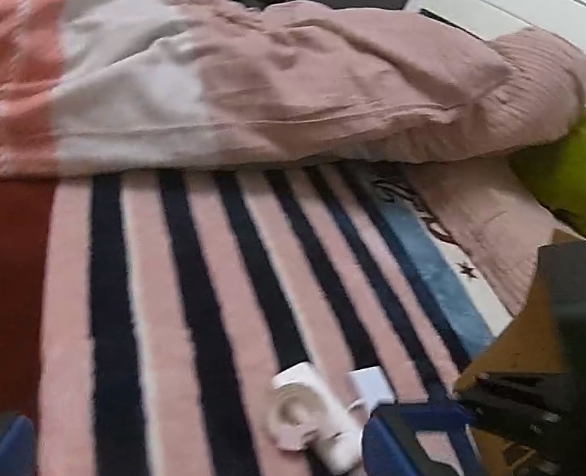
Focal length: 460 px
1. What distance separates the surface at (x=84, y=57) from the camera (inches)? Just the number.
15.6
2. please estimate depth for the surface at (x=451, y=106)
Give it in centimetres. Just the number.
56.2
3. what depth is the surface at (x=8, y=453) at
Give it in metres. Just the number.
0.080
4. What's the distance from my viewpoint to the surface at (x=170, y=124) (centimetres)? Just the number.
43.5
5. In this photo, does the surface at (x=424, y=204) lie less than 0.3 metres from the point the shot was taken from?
no
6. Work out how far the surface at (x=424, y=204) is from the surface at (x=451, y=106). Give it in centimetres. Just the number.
17.5
